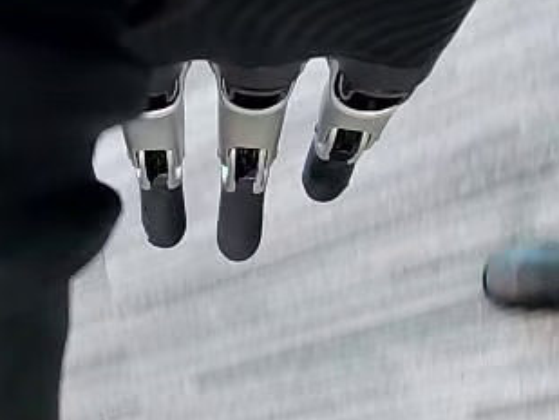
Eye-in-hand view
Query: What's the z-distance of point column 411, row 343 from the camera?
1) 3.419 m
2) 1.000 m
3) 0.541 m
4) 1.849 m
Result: 3) 0.541 m
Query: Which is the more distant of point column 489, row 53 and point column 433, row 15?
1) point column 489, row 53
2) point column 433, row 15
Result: 1) point column 489, row 53
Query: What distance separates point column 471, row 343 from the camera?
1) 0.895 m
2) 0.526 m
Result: 2) 0.526 m
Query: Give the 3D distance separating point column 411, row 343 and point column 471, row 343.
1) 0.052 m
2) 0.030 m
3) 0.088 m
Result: 1) 0.052 m
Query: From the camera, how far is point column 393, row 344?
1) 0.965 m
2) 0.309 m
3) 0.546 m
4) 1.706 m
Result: 3) 0.546 m
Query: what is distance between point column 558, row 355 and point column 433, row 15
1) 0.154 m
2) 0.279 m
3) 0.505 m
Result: 3) 0.505 m
